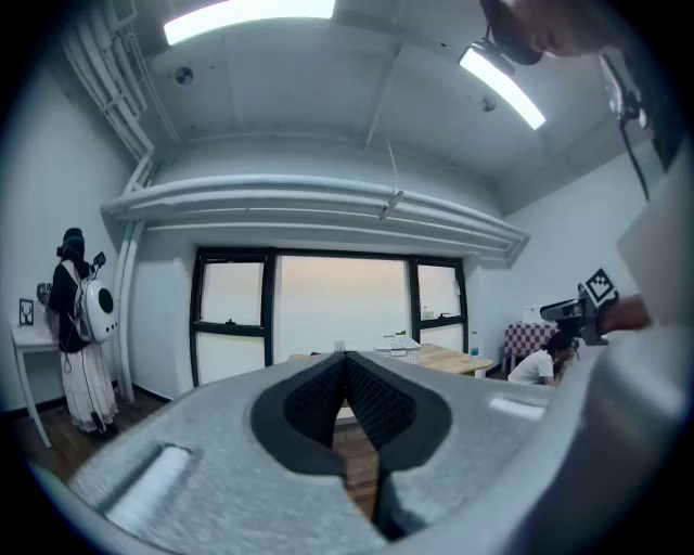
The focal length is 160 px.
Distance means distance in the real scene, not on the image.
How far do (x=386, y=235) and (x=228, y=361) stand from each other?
2.189m

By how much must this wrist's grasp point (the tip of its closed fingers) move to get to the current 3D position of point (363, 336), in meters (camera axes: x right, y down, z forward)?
(0.161, 0.645, 1.687)

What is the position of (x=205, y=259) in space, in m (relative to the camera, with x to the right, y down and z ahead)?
(-1.630, -0.181, 1.510)

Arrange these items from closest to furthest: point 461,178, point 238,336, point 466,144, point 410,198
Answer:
point 410,198 → point 238,336 → point 466,144 → point 461,178

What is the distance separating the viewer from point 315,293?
5.821 ft

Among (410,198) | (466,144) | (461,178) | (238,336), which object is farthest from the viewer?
(461,178)

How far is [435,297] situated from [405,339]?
4.683 ft

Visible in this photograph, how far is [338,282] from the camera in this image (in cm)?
185.2

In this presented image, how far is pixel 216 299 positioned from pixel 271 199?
4.149 feet

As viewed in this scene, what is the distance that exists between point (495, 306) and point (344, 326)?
7.274 ft

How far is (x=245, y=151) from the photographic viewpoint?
1.416 m

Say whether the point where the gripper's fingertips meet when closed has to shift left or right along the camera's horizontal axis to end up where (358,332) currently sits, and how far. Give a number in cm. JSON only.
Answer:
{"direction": "right", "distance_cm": 9.8}

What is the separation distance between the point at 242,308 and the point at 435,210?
2.264 metres

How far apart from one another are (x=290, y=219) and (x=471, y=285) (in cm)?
248.5

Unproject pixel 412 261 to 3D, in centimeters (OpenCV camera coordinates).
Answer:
(81.2, -17.6, 200.9)

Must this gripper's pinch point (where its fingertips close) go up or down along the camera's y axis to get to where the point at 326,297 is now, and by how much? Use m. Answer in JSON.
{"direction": "down", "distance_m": 0.191}

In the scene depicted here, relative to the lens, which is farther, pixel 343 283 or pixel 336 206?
pixel 343 283

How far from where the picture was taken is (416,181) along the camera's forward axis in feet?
6.073

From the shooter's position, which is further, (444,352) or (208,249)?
(208,249)

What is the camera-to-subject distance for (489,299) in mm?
1915

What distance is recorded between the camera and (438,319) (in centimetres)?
198.4

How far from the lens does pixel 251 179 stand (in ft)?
3.069

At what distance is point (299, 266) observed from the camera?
1.792m

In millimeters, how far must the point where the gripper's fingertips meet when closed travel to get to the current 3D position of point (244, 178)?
1315

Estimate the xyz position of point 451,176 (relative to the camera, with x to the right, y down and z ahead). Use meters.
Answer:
(1.579, -1.535, 2.054)

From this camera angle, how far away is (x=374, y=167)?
68.55 inches
